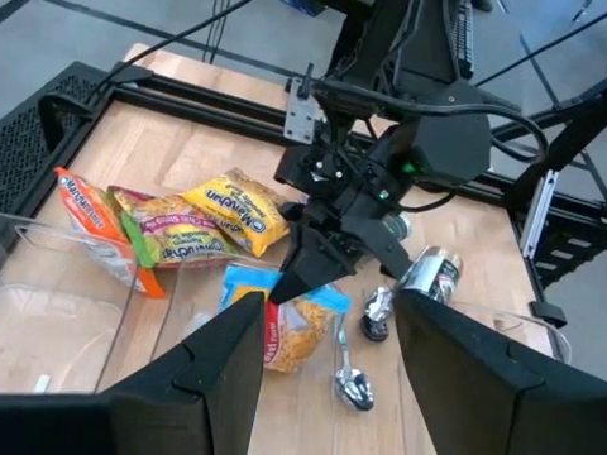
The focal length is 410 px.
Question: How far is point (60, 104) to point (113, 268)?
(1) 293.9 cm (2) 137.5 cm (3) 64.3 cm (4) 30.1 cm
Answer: (4)

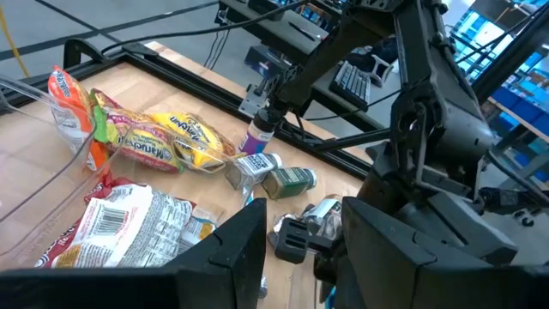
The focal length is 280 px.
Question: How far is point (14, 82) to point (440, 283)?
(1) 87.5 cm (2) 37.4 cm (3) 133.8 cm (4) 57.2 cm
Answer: (4)

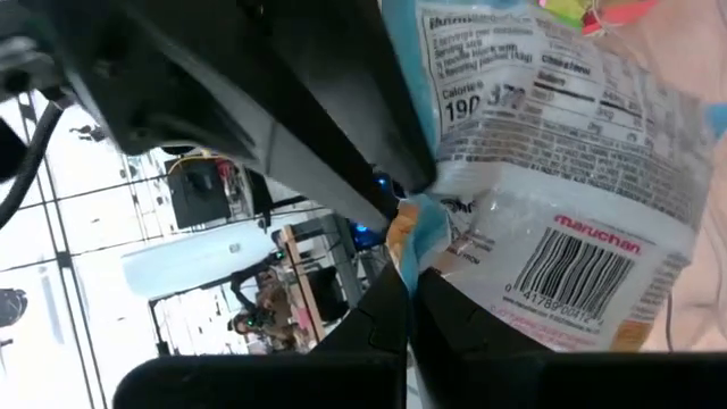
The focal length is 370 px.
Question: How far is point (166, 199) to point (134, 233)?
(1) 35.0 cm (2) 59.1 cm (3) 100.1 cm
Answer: (1)

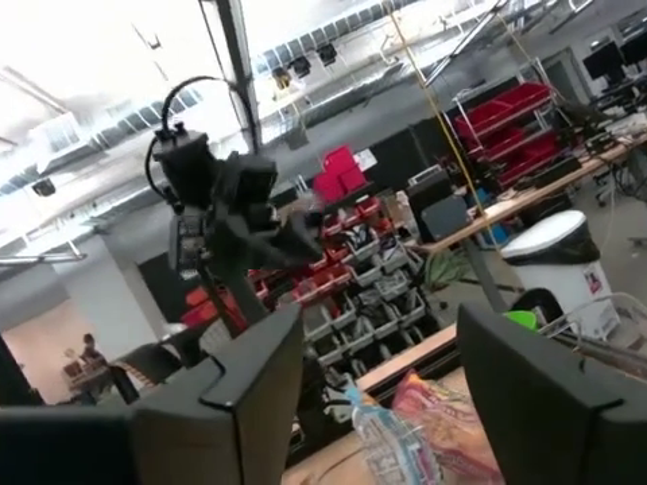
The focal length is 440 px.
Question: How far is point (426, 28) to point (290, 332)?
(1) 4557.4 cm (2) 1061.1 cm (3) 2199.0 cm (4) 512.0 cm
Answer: (4)

